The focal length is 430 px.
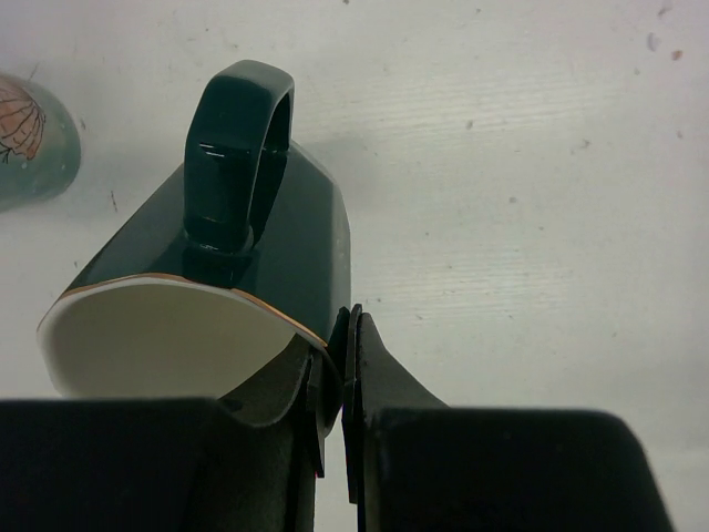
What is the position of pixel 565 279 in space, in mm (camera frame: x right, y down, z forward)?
(139, 7, 293)

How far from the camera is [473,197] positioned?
0.277m

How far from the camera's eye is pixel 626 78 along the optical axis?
0.848ft

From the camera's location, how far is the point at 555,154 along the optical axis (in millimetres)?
270

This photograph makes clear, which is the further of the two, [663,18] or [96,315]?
[663,18]

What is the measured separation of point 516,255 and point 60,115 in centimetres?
29.3

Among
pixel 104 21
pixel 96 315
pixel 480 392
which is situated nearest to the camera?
pixel 96 315

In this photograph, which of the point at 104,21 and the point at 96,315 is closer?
the point at 96,315

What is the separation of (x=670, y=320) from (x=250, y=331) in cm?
29.8

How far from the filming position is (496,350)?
12.06 inches

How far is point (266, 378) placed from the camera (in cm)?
9.6

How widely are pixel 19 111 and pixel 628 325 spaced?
39.1 cm

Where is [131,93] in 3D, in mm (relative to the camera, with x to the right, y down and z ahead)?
(-138, -105, 256)

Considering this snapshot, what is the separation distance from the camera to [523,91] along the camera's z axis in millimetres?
260

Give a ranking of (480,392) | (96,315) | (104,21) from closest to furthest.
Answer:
1. (96,315)
2. (104,21)
3. (480,392)

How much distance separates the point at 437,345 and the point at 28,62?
30.8cm

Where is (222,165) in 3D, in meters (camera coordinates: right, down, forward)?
(-0.033, -0.025, 0.102)

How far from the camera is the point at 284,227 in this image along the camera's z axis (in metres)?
0.128

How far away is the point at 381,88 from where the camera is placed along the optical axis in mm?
258

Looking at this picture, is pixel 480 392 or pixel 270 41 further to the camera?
pixel 480 392

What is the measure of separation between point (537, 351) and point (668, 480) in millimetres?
165

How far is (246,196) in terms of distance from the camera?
0.356 feet

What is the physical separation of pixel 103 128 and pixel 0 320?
0.509 feet
